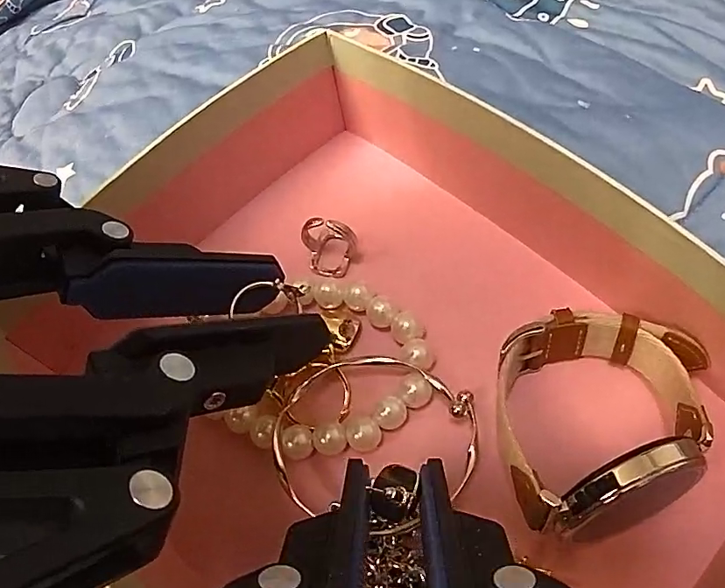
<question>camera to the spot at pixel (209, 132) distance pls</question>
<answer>approx. 0.16 m</answer>
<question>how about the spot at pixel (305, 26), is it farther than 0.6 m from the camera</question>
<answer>no</answer>
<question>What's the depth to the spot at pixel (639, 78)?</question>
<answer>approx. 0.20 m</answer>
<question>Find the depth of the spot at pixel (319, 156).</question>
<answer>approx. 0.20 m</answer>
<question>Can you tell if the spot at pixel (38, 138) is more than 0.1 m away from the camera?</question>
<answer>yes</answer>
